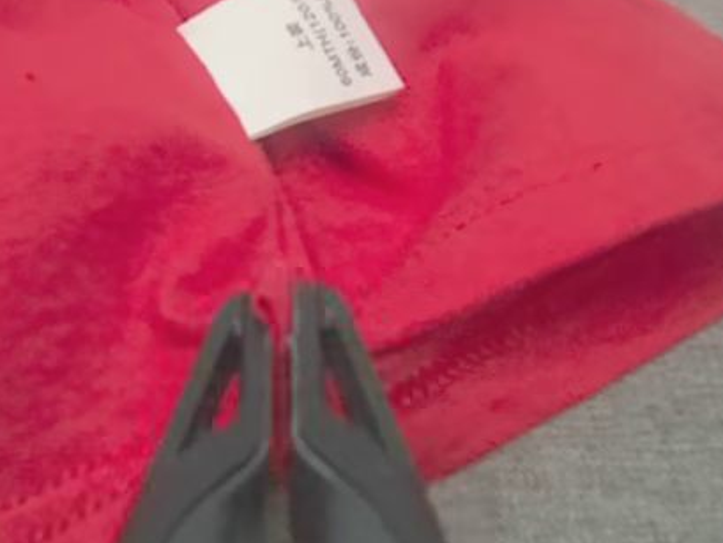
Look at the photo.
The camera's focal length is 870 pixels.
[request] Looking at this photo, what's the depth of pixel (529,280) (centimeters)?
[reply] I'd estimate 10.6 centimeters.
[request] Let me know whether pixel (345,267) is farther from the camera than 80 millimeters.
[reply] yes
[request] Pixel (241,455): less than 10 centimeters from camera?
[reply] yes
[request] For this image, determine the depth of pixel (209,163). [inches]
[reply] Depth: 4.5 inches.
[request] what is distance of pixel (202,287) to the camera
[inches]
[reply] The depth is 4.3 inches.
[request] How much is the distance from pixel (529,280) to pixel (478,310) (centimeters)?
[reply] My estimate is 1.1 centimeters.
